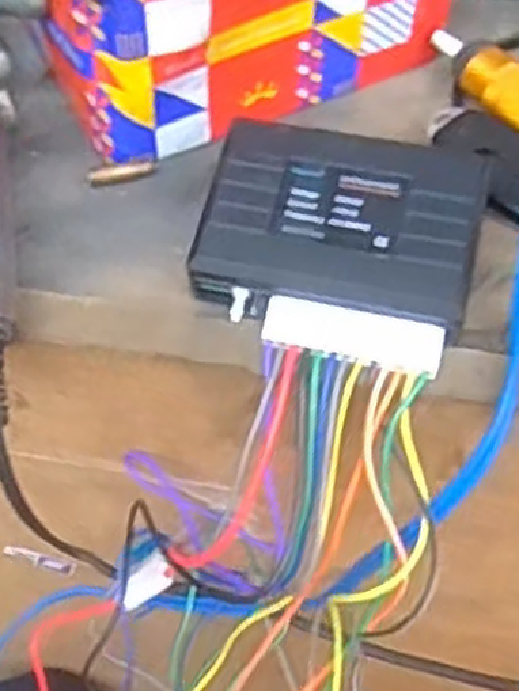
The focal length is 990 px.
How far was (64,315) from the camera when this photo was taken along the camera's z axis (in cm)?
31.4

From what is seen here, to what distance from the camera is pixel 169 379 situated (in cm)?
31.5

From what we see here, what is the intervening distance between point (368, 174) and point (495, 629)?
241 mm

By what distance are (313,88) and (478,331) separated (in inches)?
4.69

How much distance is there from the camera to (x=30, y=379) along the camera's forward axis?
33.4 cm

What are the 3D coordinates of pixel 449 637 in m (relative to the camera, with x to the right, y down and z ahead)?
(0.087, 0.135, 0.475)

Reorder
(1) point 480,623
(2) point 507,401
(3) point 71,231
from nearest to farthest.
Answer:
(2) point 507,401
(3) point 71,231
(1) point 480,623

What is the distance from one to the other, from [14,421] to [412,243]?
15.9 cm

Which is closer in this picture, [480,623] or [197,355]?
[197,355]

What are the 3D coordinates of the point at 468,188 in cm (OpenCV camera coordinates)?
(6.4, -4.9, 30.8)

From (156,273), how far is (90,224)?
0.035 meters

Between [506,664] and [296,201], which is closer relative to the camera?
[296,201]

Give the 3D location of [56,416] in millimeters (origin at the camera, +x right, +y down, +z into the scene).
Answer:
(-73, 25, 353)

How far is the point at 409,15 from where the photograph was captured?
0.368 meters

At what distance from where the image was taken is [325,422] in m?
0.300

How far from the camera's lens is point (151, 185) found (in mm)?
357

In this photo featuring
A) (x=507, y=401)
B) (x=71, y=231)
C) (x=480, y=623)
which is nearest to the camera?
(x=507, y=401)

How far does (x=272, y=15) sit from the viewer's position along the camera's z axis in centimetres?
33.6

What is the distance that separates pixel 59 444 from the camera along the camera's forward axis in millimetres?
372

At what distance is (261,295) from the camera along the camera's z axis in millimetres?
310

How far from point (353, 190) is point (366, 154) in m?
0.015

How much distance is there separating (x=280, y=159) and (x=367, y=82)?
0.296 ft

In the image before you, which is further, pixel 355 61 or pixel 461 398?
pixel 355 61
